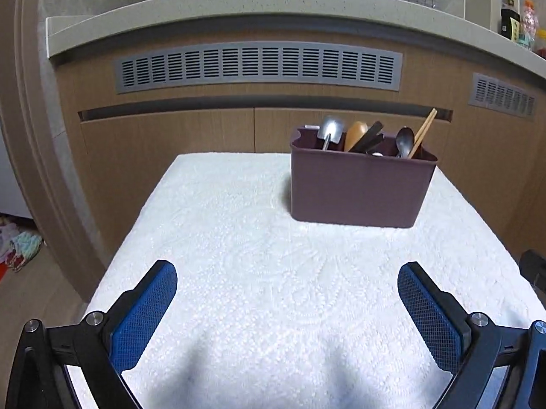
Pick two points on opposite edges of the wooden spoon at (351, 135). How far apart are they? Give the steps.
True size ≈ 4.1 cm
Edges: (344, 144), (364, 122)
Size in the image = √((364 - 344)² + (144 - 122)²) = 30 px
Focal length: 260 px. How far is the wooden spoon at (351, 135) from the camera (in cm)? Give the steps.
Depth = focal length · true size / size in the image = 260 · 4.1 / 30 = 35.5 cm
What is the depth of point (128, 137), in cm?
50.9
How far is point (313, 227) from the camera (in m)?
0.335
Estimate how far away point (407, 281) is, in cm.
9.7
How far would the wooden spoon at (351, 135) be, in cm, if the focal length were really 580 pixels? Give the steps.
Depth = focal length · true size / size in the image = 580 · 4.1 / 30 = 79.3 cm
